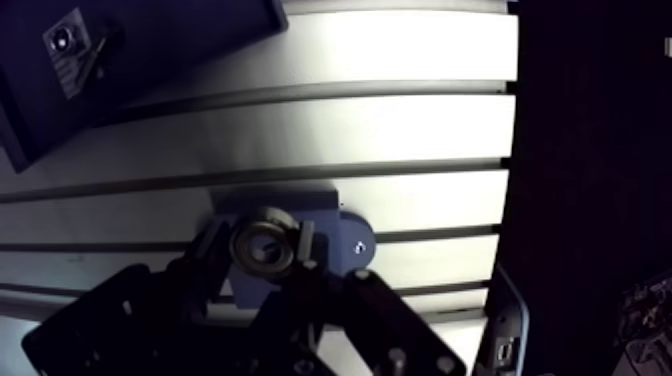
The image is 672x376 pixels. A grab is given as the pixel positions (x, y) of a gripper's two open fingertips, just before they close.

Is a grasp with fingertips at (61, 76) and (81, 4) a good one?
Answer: Yes

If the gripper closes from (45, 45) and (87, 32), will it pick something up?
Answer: No

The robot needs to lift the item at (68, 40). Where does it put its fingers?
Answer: [[60, 66], [72, 9]]

